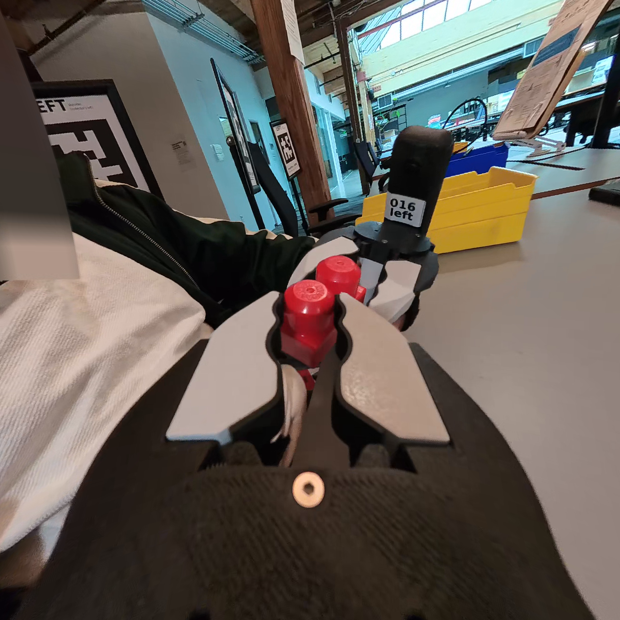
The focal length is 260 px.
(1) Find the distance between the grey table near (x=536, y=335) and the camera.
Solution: 26.9 centimetres.
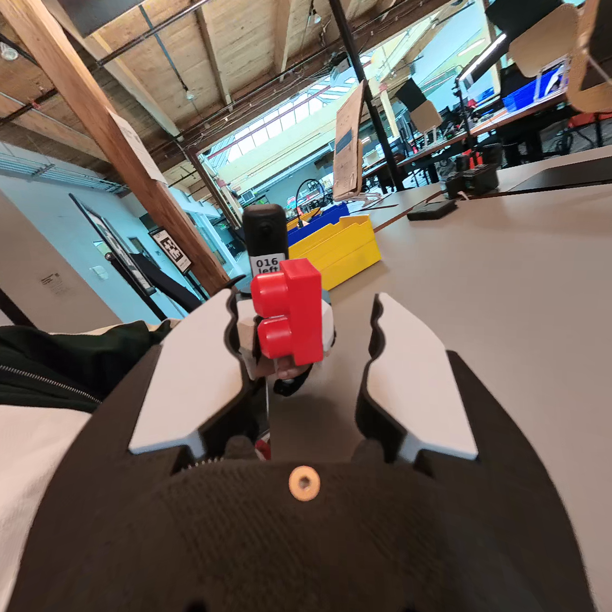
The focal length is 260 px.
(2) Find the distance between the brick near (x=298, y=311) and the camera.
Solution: 15.0 centimetres.
